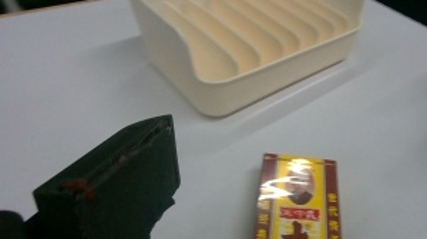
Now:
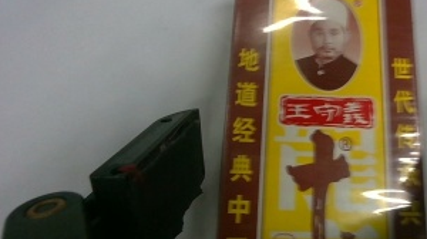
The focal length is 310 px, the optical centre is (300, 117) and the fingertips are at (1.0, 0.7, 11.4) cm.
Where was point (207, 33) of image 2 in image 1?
[243, 183]
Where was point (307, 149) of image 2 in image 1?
[290, 228]
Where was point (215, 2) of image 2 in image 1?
[249, 168]
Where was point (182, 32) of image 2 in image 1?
[232, 181]
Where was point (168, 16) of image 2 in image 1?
[226, 174]
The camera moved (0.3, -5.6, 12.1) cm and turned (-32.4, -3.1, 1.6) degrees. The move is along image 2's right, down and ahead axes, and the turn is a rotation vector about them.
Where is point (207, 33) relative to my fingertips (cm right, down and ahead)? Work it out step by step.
In image 1: (243, 183)
Lens distortion: small
Corrected for the turn = (243, 183) rotated by (32.4, 3.1, -1.6) degrees = (258, 3)
Parallax in x = 258 - 207 = 51 px
Pixels from centre = 258 - 300 = -42 px
Depth = (focal length × move right - pixels from centre × move ahead) / parallax = (310 × 0.3 - (-42) × 12.1) / 51 = (93 - (-508.2)) / 51 = 601.2 / 51 = 11.8 cm
Right of the camera = (x - centre x) × depth / focal length = (207 - 300) × 11.8 / 310 = -3.5 cm
Down from the camera = (y - centre y) × depth / focal length = (33 - 117) × 11.8 / 310 = -3.2 cm
Offset = (right, down, depth) - fingertips = (-3.5, -3.2, 11.8) - (1.0, 0.7, 11.4) = (-4.5, -3.9, 0.4) cm
Would the fingertips close on that exact spot? no
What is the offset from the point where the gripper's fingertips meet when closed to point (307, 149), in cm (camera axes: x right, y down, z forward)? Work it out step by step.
In image 1: (290, 228)
Lens distortion: small
Corrected for the turn = (290, 228) rotated by (32.4, 3.1, -1.6) degrees = (308, 47)
Parallax in y = 47 - 149 = -102 px
Pixels from centre = 47 - 117 = -70 px
Depth = (focal length × move down - pixels from centre × move ahead) / parallax = (310 × (-5.6) - (-70) × 12.1) / (-102) = (-1736 - (-847)) / (-102) = -889 / (-102) = 8.7 cm
Right of the camera = (x - centre x) × depth / focal length = (307 - 300) × 8.7 / 310 = 0.2 cm
Down from the camera = (y - centre y) × depth / focal length = (149 - 117) × 8.7 / 310 = 0.9 cm
Offset = (right, down, depth) - fingertips = (0.2, 0.9, 8.7) - (1.0, 0.7, 11.4) = (-0.8, 0.2, -2.7) cm
Would the fingertips close on that exact spot? maybe
